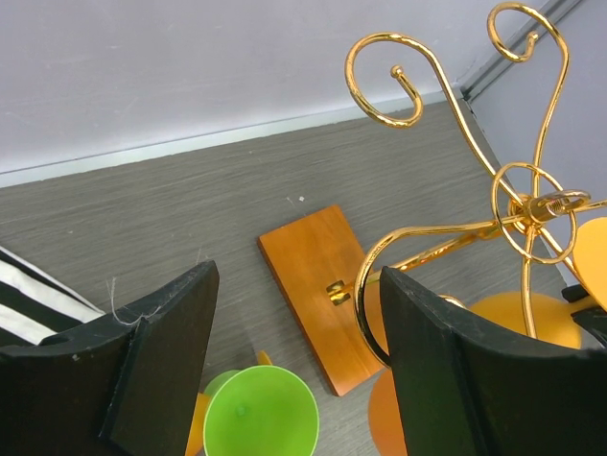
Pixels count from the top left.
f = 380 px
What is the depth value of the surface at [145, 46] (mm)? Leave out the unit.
355

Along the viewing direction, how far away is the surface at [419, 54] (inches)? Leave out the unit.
22.1

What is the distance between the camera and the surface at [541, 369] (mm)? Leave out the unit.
50

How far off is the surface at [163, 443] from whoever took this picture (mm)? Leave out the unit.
93

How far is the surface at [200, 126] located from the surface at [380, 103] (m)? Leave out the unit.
0.306

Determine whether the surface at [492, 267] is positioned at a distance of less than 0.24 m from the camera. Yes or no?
No.

